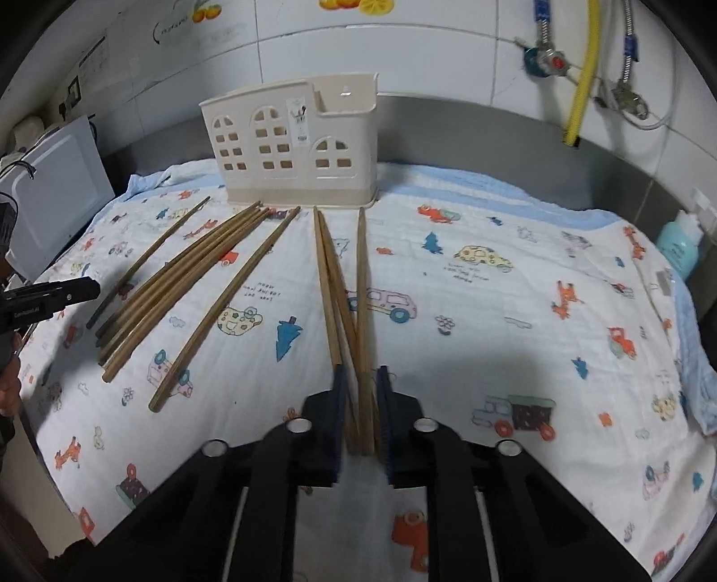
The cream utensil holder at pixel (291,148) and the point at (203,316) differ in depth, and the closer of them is the point at (203,316).
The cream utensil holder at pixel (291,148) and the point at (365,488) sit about 0.29 m from each other.
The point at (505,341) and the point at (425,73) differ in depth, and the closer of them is the point at (505,341).
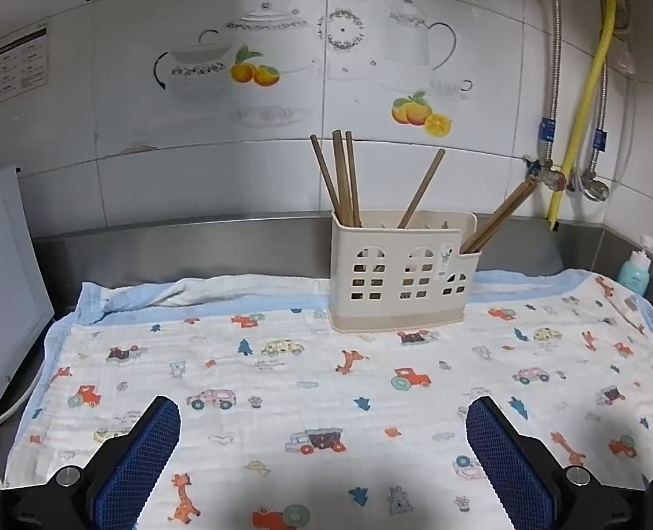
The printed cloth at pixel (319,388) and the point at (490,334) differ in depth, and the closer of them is the printed cloth at pixel (319,388).
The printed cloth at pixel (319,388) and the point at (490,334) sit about 0.26 m from each other.
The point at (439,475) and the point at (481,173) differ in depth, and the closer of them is the point at (439,475).
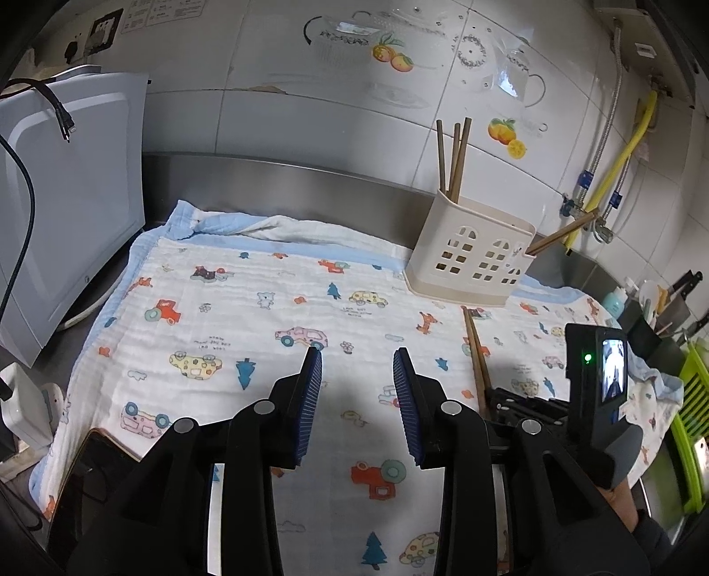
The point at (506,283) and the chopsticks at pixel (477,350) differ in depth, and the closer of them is the chopsticks at pixel (477,350).
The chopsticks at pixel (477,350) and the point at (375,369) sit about 0.15 m from each other.
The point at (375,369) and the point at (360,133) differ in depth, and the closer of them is the point at (375,369).
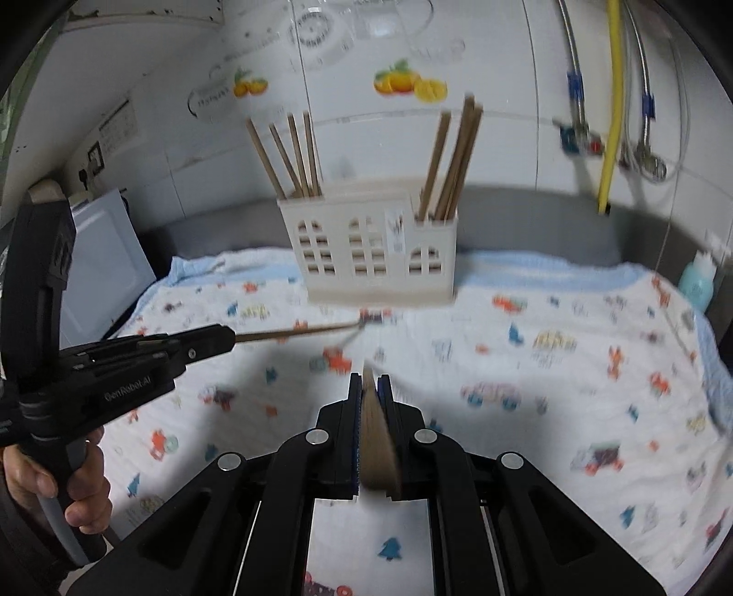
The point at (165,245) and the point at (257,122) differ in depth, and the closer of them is the point at (257,122).
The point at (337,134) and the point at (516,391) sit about 0.40 m from each other.
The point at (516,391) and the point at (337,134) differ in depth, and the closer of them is the point at (516,391).
